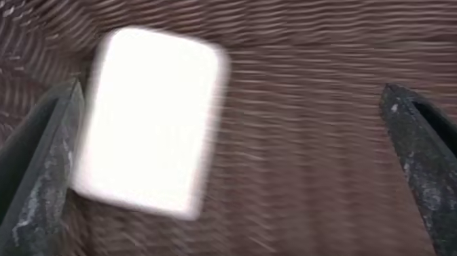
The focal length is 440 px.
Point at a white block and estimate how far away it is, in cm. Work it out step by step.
Location: (159, 77)
Edge pixels: (132, 208), (167, 34)
Size in the image = sqrt((167 - 132)**2 + (208 - 34)**2) = 177 px
Actual size ~ 10.5 cm
Depth = focal length * actual size / size in the image = 440 * 10.5 / 177 = 26.1 cm
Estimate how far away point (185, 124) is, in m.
0.259
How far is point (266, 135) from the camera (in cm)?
25.8
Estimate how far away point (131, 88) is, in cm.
26.2
